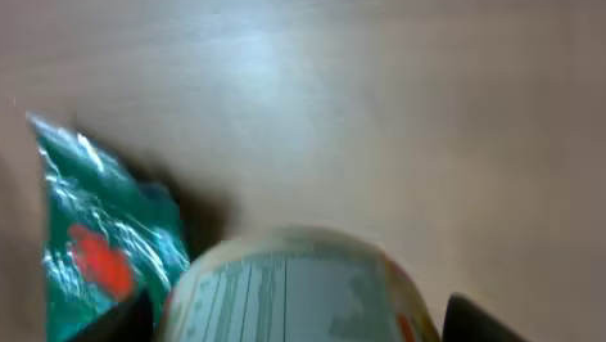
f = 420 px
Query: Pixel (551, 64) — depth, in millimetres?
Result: Estimated at 147 mm.
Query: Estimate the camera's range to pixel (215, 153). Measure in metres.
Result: 0.225 m from the camera.
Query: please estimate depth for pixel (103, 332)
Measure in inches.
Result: Close to 2.9 in.
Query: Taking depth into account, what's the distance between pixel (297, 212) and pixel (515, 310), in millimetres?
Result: About 103 mm, straight-line.
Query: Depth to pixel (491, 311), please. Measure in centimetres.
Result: I'd say 17.2 cm.
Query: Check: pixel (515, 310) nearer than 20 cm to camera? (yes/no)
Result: Yes.
